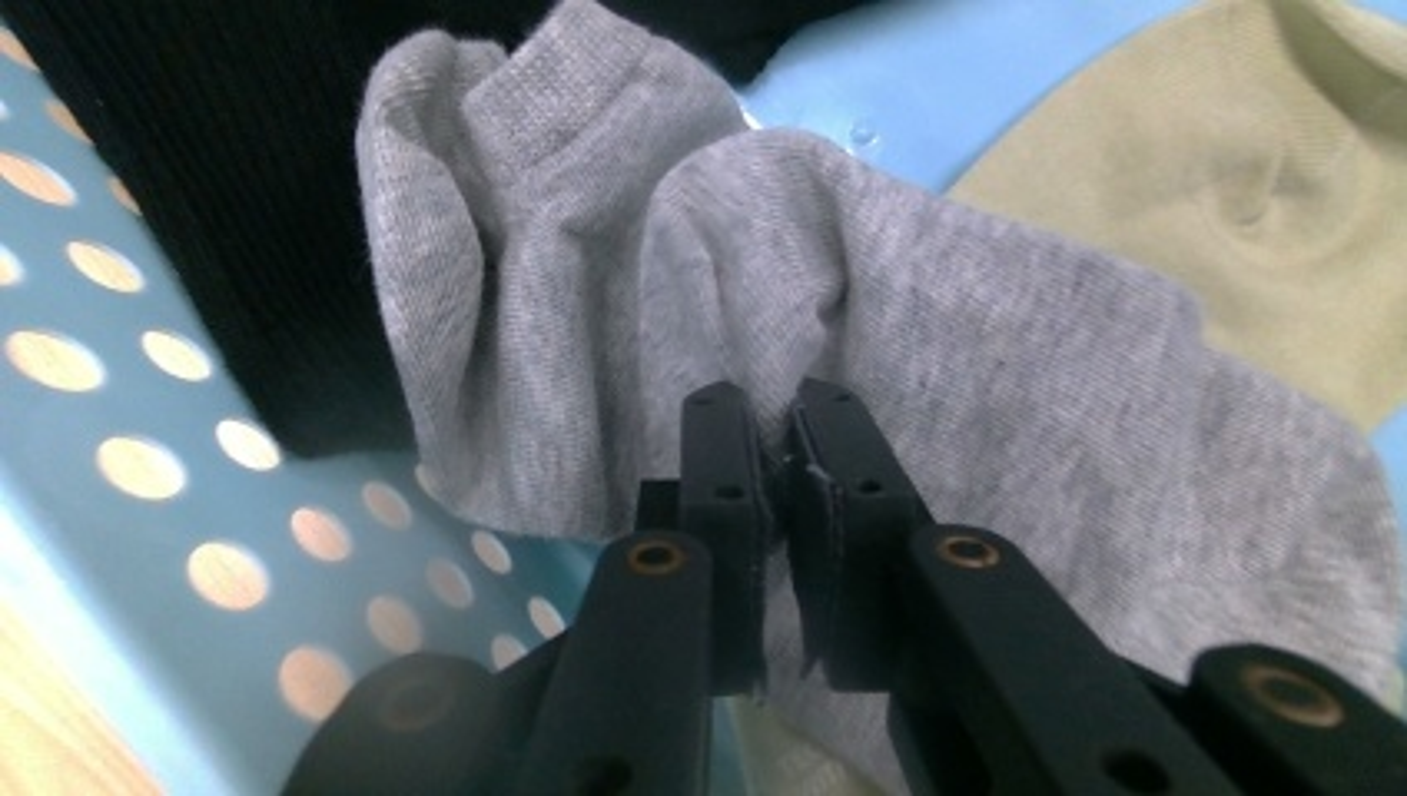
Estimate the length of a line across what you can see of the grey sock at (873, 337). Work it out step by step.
Real size ≈ 14.2 cm
Edges: (369, 226), (1364, 445)
Size in the image = sqrt((1364 - 369)^2 + (445 - 226)^2) = 1019 px
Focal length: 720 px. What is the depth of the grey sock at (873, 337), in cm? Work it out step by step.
Depth = focal length * real size / size in the image = 720 * 14.2 / 1019 = 10.0 cm
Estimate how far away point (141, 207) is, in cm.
10.4
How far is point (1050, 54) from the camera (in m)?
0.131
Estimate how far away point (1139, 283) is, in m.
0.097
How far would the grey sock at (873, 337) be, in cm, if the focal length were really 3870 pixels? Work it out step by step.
Depth = focal length * real size / size in the image = 3870 * 14.2 / 1019 = 53.9 cm
